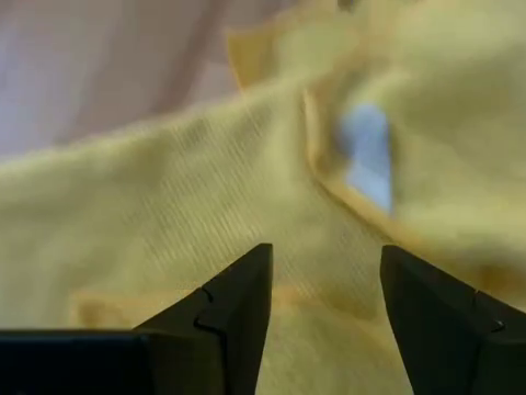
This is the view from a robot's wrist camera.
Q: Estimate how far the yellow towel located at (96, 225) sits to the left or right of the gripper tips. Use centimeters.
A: My estimate is 8.8 cm left.
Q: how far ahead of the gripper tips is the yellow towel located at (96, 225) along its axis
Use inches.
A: Looks like 1.0 in.
